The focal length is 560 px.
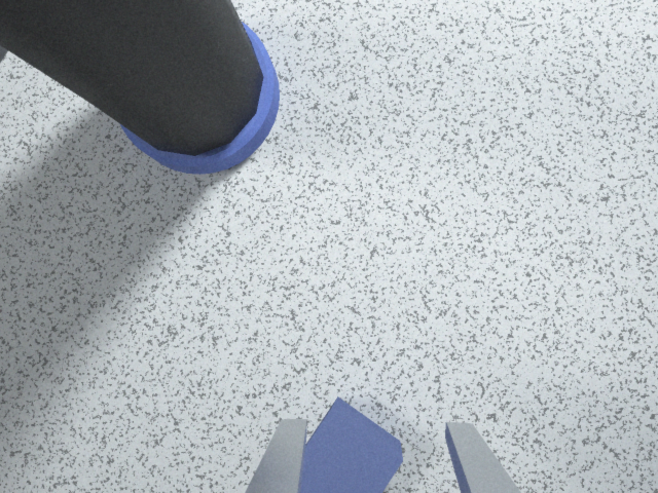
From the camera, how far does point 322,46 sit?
0.323 metres

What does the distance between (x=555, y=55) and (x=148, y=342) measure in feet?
0.903

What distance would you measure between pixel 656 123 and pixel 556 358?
0.453ft

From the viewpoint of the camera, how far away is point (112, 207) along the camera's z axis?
0.323m

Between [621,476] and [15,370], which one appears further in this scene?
[15,370]

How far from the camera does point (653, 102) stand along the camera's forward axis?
0.990 ft

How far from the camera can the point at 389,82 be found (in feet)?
1.039

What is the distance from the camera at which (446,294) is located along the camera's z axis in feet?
0.984

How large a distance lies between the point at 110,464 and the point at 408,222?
20.7 centimetres

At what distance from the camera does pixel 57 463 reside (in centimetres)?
30.9

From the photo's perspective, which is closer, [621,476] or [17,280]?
[621,476]

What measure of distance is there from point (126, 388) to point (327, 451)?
0.402 ft

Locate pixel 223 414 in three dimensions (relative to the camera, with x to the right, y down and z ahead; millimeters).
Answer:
(-56, 90, 304)

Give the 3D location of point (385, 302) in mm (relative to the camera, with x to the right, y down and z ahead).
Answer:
(30, 30, 303)

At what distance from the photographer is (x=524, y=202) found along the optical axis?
0.302 meters

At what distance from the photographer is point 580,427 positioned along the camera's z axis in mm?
286
